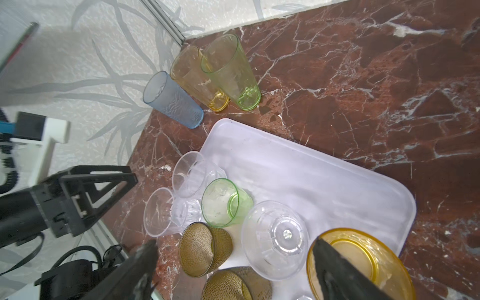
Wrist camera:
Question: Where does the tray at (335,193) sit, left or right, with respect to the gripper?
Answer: Right

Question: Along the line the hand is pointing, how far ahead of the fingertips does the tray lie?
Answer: 14.9 centimetres

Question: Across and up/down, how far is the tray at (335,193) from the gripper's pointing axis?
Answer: Right by 15.9 centimetres; down by 8.6 centimetres

